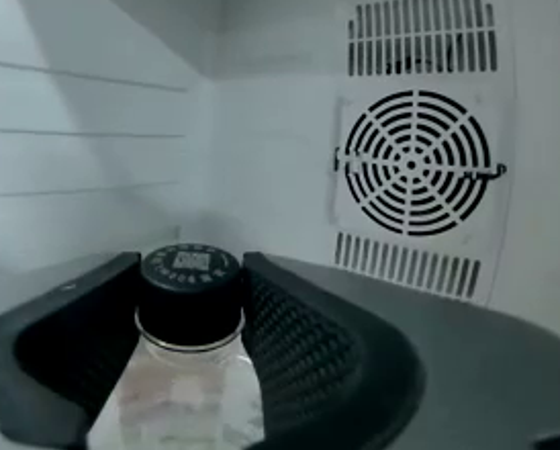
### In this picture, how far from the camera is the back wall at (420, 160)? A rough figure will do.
The camera is separated from the back wall at (420, 160) by 18 cm.

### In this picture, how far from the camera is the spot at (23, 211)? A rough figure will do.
The camera is separated from the spot at (23, 211) by 16 cm.

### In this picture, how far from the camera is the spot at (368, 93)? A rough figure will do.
The camera is separated from the spot at (368, 93) by 18 cm.

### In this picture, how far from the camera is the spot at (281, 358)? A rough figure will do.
The camera is separated from the spot at (281, 358) by 10 cm.

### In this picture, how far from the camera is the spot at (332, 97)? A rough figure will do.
The camera is separated from the spot at (332, 97) by 20 cm.

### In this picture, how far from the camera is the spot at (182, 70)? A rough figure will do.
The camera is separated from the spot at (182, 70) by 22 cm.

